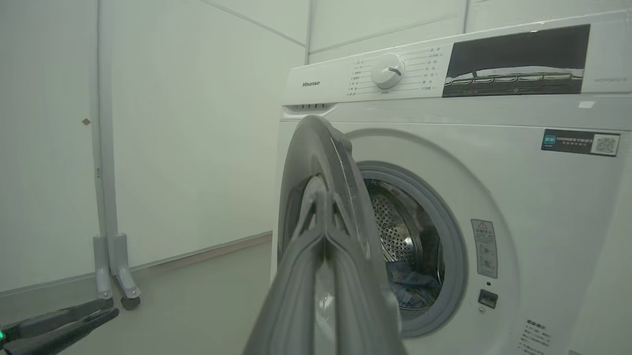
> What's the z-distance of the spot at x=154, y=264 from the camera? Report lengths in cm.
115.0 centimetres.
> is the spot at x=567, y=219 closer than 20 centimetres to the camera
No.
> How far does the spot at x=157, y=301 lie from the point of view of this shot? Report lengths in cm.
99.7 centimetres.
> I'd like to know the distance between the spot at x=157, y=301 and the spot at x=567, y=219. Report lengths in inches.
49.3 inches.
